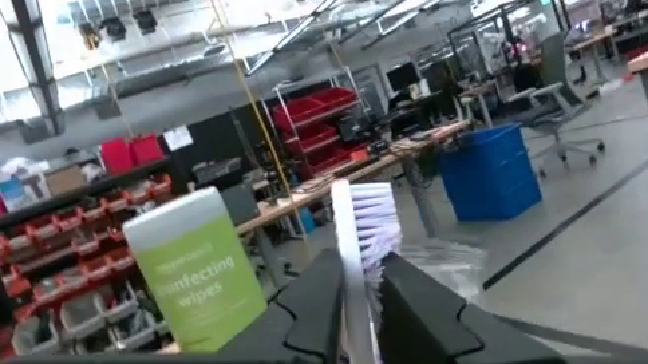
[request] From this vantage point, how far off is pixel (597,193)?
Options: 470 centimetres | 292 centimetres
[reply] 292 centimetres
[request] Which has the larger depth value, pixel (378,293) or pixel (411,74)?
Options: pixel (378,293) | pixel (411,74)
[reply] pixel (411,74)
[request] Report the depth value at pixel (557,159).
Options: 394 centimetres | 233 centimetres | 138 centimetres
[reply] 394 centimetres
[request] Judging by depth only, is pixel (632,143) nearer to the viewer than pixel (592,72)?
Options: Yes | No
[reply] Yes
[request] camera to pixel (190,125) distance pls
Options: 472 centimetres | 924 centimetres | 1807 centimetres
[reply] 472 centimetres
